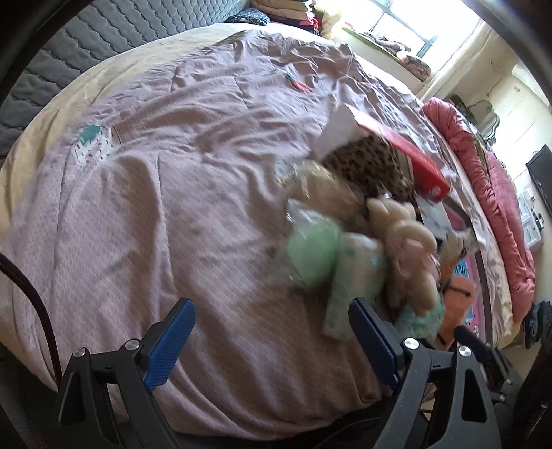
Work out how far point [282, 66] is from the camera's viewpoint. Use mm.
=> 352 mm
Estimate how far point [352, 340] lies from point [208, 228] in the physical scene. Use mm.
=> 143 mm
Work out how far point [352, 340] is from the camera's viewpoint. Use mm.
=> 151 mm
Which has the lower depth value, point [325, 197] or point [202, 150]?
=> point [325, 197]
